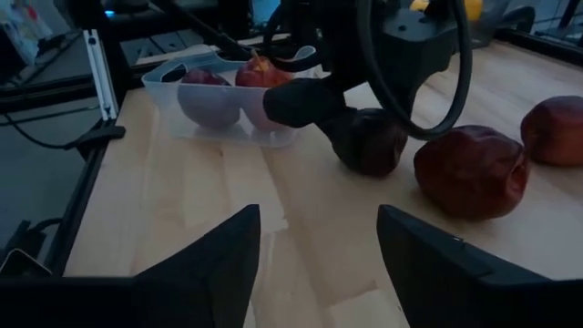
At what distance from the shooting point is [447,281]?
66 millimetres

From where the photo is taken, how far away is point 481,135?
228mm

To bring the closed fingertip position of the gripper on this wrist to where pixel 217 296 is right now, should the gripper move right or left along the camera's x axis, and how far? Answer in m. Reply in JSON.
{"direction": "left", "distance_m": 0.027}

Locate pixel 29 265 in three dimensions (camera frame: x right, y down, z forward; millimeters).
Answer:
(-189, 71, 210)

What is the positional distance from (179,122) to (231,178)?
0.121 meters

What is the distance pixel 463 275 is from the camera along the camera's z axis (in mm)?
61

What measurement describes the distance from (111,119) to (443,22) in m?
0.455

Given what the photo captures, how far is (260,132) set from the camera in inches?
14.18

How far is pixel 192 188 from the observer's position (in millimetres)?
314

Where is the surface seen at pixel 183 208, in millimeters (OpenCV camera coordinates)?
(-109, 41, 292)

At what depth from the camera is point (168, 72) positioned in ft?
1.302

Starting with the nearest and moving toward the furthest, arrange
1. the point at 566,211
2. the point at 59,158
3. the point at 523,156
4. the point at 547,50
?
the point at 523,156 → the point at 566,211 → the point at 59,158 → the point at 547,50

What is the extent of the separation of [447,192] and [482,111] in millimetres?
218

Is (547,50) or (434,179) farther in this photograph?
(547,50)

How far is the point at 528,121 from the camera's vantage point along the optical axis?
0.301 m

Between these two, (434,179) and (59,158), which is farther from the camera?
(59,158)

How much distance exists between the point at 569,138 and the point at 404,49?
201 millimetres

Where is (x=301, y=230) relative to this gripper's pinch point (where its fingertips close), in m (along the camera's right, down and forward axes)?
(-0.005, 0.038, 0.149)

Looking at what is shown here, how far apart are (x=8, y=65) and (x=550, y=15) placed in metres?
5.297

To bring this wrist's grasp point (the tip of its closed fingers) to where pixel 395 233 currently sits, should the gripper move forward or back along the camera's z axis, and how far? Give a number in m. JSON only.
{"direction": "back", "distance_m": 0.019}

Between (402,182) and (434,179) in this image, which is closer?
(434,179)

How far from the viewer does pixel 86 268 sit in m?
0.247

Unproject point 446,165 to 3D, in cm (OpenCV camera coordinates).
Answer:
(12.0, -0.1, 23.2)

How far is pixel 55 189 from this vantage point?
0.334 meters

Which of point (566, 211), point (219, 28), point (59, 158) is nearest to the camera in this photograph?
point (566, 211)

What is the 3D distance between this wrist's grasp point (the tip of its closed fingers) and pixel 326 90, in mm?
146

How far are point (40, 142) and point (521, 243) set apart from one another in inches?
23.00
